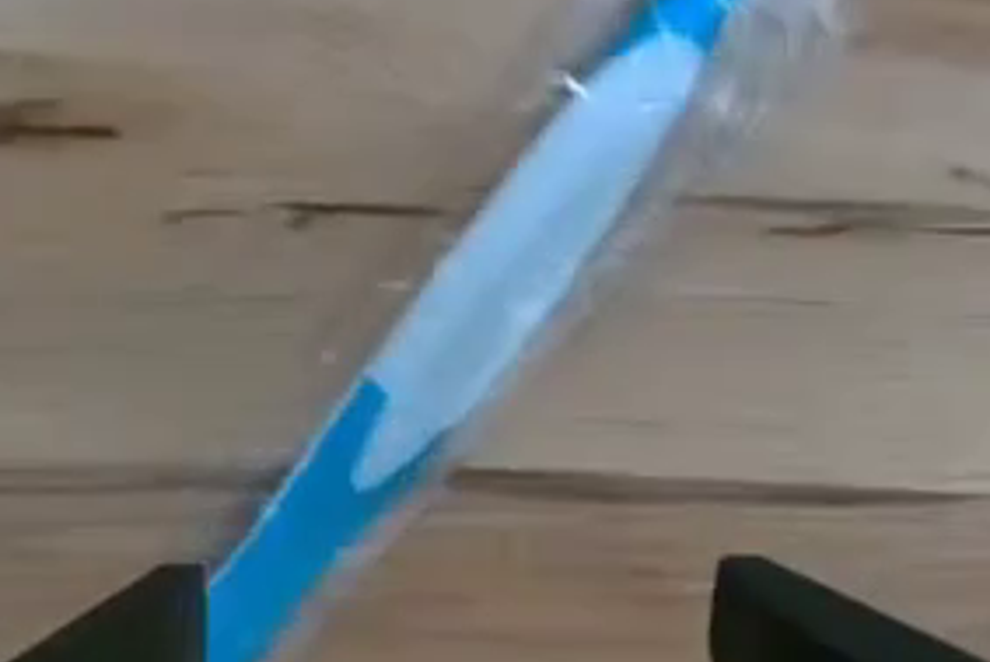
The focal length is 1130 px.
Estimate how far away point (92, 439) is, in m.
0.133
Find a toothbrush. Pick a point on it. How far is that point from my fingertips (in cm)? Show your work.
Where the fingertips would meet: at (478, 602), depth ≈ 10.9 cm
Toothbrush: at (501, 281), depth ≈ 13.0 cm
Ahead = object depth - fingertip depth = 13.0 - 10.9 = 2.1 cm
Right of the fingertips ≈ 0.5 cm
Down from the fingertips ≈ -3.3 cm
Total distance = √(ahead² + right² + down²) = √(2.1² + 0.5² + (-3.3)²) = 3.9 cm
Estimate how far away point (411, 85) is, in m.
0.123
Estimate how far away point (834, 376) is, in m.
0.146
